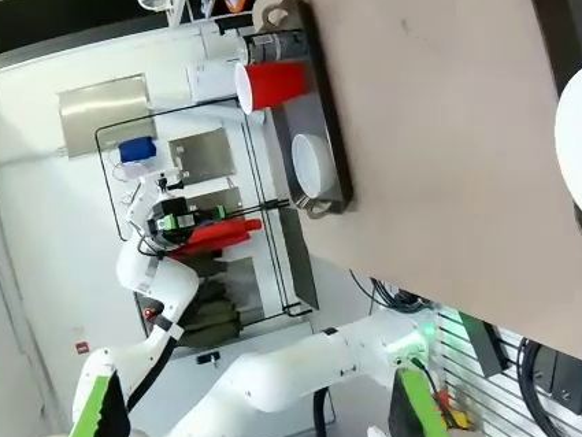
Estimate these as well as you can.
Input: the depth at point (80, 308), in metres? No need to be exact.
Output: approx. 4.03 metres
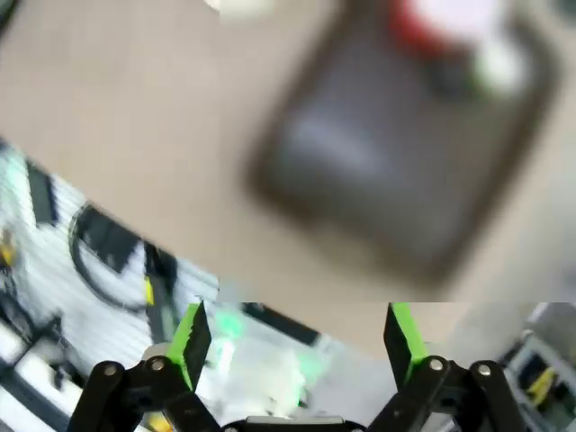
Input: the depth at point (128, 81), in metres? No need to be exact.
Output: approx. 0.34 metres
